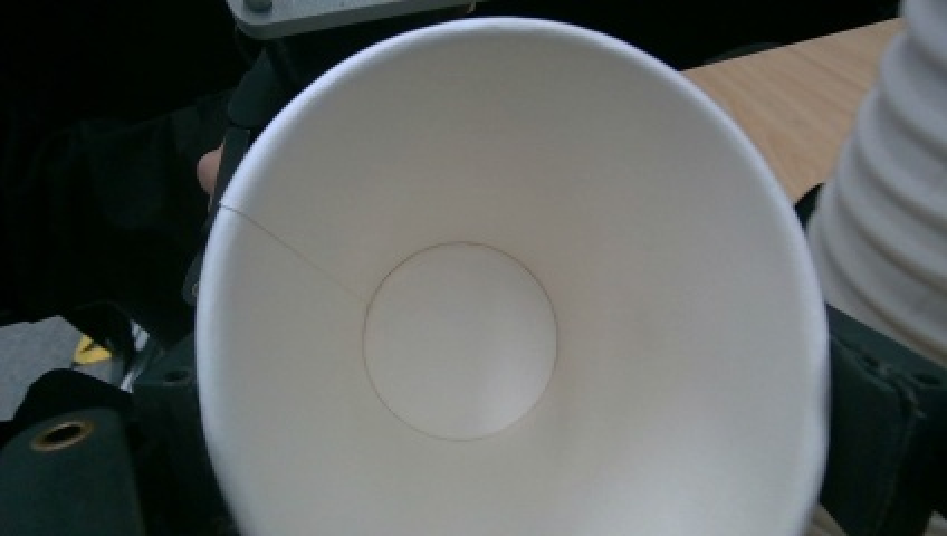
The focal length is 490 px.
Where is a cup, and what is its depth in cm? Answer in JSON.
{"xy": [492, 302], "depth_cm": 12.2}
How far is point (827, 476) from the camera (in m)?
0.070
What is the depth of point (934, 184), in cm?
8.6
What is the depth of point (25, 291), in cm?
34.2
